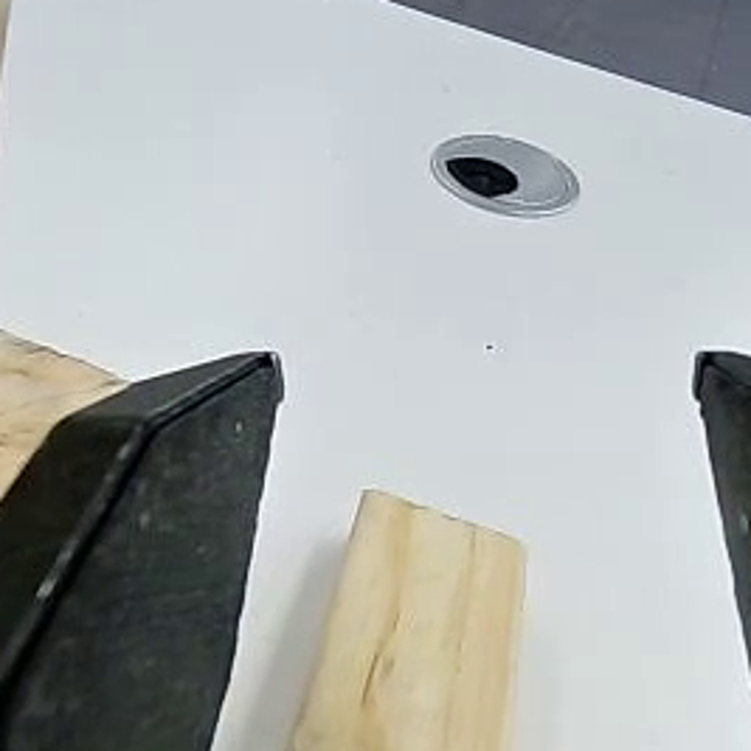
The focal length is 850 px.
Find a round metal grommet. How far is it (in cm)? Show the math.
Location: (510, 175)
Edge pixels: (434, 175), (575, 175)
Span in pixels = 575 - 434 = 141 px
Physical span ~ 5.6 cm
Distance = focal length * physical span / span in pixels = 850 * 5.6 / 141 = 33.8 cm
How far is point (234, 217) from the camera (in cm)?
27.1
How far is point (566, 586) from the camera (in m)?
0.19
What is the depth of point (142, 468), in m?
0.07
